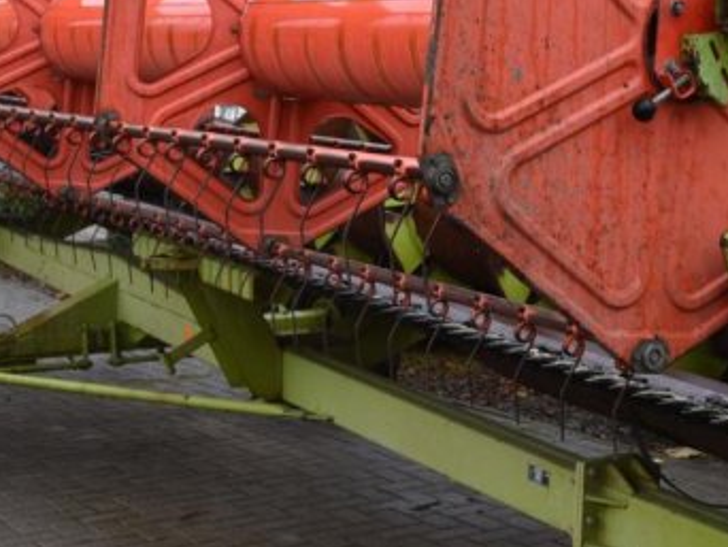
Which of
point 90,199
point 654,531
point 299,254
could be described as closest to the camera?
point 654,531

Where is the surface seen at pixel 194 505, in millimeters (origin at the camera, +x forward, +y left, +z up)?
(7573, 752, -1037)

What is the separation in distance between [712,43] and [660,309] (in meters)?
0.62

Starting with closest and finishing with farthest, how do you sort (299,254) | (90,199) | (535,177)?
1. (535,177)
2. (299,254)
3. (90,199)

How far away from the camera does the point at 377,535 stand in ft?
23.1

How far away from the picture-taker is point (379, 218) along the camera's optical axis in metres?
5.92

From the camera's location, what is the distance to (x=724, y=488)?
7.61 metres

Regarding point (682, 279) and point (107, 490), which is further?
point (107, 490)

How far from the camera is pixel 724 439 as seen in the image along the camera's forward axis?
4.49 meters

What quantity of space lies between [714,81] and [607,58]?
0.85 ft

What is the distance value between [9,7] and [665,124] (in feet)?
17.0

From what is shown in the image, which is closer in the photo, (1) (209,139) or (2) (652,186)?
(2) (652,186)

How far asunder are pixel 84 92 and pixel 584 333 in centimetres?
508

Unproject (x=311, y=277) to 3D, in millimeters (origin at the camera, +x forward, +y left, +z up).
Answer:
(5227, 160, -13)

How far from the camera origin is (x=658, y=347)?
12.4 feet

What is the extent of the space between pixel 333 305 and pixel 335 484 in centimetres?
200

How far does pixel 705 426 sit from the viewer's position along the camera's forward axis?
4.49 meters

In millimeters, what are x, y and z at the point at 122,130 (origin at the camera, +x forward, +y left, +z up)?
(5965, 842, 499)

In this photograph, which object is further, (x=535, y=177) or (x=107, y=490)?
(x=107, y=490)

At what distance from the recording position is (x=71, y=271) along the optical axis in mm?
8463

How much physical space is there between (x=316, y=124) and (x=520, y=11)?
268 cm

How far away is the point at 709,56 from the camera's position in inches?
149

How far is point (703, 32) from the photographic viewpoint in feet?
12.5
